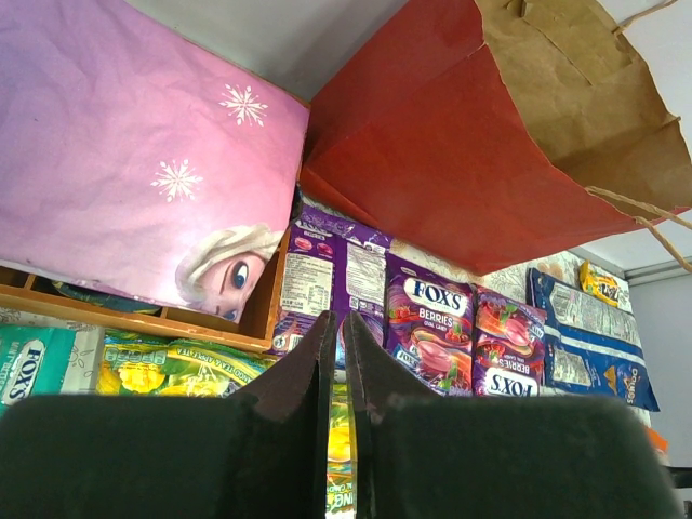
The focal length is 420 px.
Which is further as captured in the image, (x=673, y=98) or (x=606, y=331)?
(x=606, y=331)

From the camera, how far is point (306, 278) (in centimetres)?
41.0

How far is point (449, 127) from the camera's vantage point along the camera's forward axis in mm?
291

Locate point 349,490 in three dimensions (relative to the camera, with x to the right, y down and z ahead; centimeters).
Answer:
(0.1, 19.9, 36.9)

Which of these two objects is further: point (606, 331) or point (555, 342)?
point (606, 331)

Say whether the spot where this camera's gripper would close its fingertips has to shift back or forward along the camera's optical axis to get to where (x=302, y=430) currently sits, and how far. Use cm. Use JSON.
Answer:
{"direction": "back", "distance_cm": 9.0}

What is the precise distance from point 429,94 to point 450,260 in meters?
0.278

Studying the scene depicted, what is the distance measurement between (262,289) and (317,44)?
10.63 inches

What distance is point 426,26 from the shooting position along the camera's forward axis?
0.313 m

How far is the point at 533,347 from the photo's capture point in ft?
1.902

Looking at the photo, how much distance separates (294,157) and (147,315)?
0.574 feet

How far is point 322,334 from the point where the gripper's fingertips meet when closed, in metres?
0.035

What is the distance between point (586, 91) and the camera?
0.446 m

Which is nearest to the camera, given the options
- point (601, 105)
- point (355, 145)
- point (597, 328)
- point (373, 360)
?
point (373, 360)

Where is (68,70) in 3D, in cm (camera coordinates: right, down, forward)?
(-18.5, -12.9, 27.4)

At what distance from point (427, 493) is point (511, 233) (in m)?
0.385

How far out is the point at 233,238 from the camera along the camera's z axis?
1.040 ft

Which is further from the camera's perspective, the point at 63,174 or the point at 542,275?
the point at 542,275

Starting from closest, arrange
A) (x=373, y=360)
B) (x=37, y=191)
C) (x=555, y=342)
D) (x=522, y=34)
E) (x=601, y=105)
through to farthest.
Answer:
(x=373, y=360), (x=37, y=191), (x=522, y=34), (x=601, y=105), (x=555, y=342)

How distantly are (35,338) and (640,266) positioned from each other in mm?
1031

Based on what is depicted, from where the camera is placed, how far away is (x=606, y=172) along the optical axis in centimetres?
47.4

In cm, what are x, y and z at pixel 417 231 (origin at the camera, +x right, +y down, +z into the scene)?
(7.6, -3.7, 45.8)

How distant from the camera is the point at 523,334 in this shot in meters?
0.576

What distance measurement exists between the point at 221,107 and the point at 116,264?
147 mm

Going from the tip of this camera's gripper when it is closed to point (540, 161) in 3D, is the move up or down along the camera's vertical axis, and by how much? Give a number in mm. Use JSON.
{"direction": "up", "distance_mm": 86}

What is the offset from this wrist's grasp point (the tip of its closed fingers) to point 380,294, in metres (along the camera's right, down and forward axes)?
(0.038, 0.013, 0.308)

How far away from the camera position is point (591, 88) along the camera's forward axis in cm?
44.2
